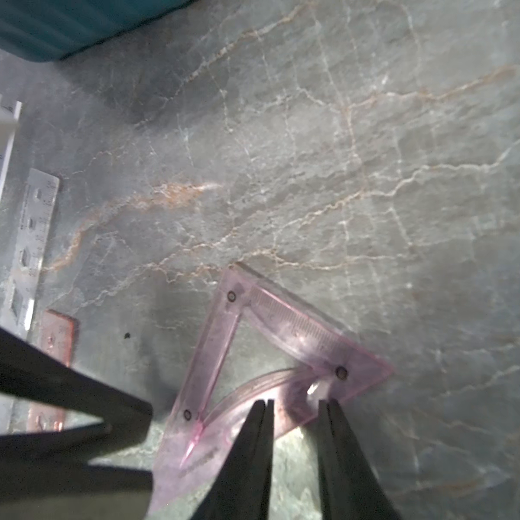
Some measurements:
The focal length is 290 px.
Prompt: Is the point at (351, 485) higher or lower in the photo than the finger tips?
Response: In the photo, the point at (351, 485) appears lower than the finger tips.

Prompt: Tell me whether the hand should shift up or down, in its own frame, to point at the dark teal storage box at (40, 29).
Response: Move the gripper up.

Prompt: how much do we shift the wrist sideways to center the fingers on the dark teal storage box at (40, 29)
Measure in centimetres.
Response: 12.3 centimetres to the left, more or less.

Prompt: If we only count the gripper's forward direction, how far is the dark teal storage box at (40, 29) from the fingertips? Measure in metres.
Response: Estimated 0.107 metres.

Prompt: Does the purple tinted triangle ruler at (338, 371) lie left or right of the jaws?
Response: Hmm, right.

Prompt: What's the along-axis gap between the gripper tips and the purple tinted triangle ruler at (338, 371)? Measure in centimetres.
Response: Something like 0.9 centimetres.

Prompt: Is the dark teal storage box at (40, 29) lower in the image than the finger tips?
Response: No.

